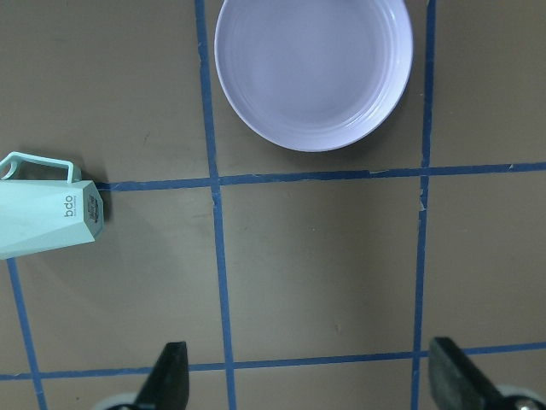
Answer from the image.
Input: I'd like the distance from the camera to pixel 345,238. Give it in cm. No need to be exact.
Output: Approximately 47 centimetres.
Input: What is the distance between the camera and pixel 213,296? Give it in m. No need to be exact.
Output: Approximately 0.48 metres.
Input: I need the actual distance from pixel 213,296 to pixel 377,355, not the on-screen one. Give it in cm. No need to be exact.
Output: Approximately 23 centimetres.
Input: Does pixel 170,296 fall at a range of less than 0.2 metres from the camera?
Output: No.
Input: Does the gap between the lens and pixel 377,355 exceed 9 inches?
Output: Yes.
